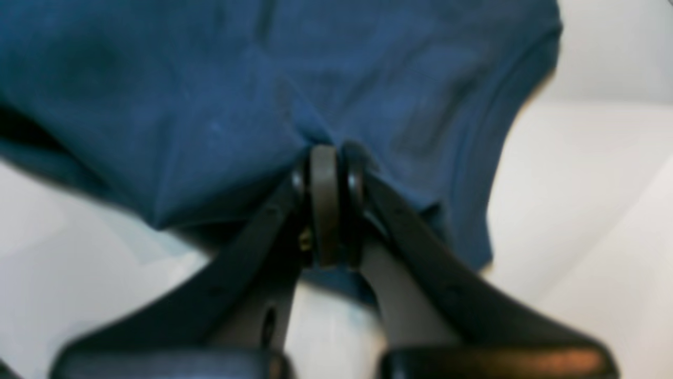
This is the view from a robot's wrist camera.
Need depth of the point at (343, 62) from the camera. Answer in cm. The depth is 16.7 centimeters.
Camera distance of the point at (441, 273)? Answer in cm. Estimated at 6.1 centimeters.
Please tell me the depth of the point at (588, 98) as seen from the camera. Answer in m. The depth is 0.201 meters.
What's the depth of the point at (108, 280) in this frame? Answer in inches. It's 6.5 inches away.
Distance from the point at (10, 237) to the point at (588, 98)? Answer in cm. 37.8 centimeters
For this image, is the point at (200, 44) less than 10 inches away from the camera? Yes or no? Yes
